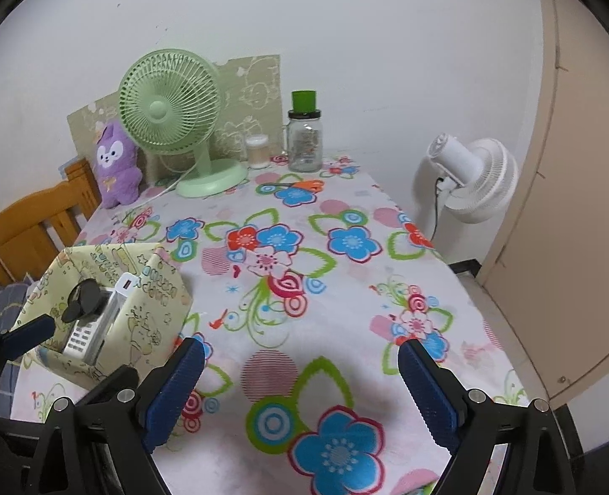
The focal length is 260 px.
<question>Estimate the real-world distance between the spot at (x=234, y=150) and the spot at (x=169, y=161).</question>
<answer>18.1 centimeters</answer>
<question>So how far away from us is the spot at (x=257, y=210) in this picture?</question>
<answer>45.2 centimeters</answer>
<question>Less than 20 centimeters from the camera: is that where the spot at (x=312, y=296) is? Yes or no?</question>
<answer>No</answer>
